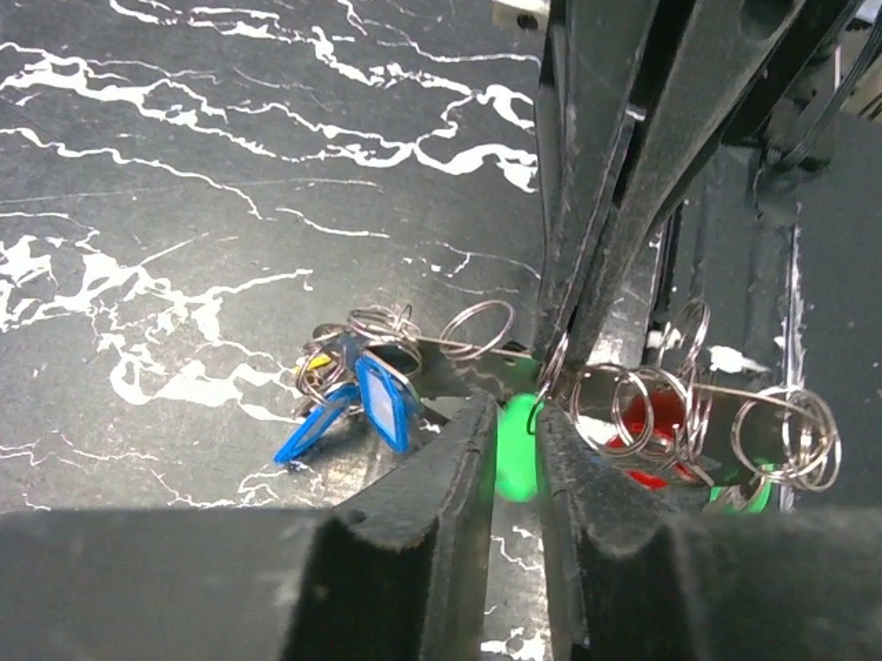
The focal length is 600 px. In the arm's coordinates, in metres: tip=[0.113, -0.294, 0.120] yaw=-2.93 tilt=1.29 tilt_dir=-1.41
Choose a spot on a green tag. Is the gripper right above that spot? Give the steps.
Green tag: pixel (518, 413)
Going straight down, the gripper lands at: (511, 410)
Gap right in the image: about 0.002 m
Gap up in the image: about -0.001 m
Image right, in the arm's axes = (cos(yaw), sin(yaw)) = (cos(-2.93), sin(-2.93)) = (-0.978, -0.210)
Image up, in the arm's axes = (-sin(yaw), cos(yaw)) = (0.210, -0.978)
Move = gap right * image right + gap up * image up = 0.002 * (-0.978, -0.210) + (-0.001) * (0.210, -0.978) = (-0.002, 0.001) m
Target = tip + move = (0.113, -0.294) + (-0.002, 0.001) = (0.111, -0.293) m
Distance to move = sqrt((-0.002)^2 + 0.001^2) = 0.002 m
Lined up (within 0.02 m)? 0.002 < 0.02, so yes
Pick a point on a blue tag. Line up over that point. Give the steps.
Blue tag: pixel (385, 391)
Going straight down, the gripper lands at: (511, 410)
Gap right in the image: about -0.035 m
Gap up in the image: about 0.010 m
Image right, in the arm's axes = (cos(yaw), sin(yaw)) = (cos(-2.93), sin(-2.93)) = (-0.978, -0.210)
Image up, in the arm's axes = (-sin(yaw), cos(yaw)) = (0.210, -0.978)
Move = gap right * image right + gap up * image up = -0.035 * (-0.978, -0.210) + 0.010 * (0.210, -0.978) = (0.036, -0.002) m
Target = tip + move = (0.113, -0.294) + (0.036, -0.002) = (0.149, -0.296) m
Distance to move = sqrt(0.036^2 + (-0.002)^2) = 0.036 m
Already lined up (within 0.02 m)? 0.036 >= 0.02, so no
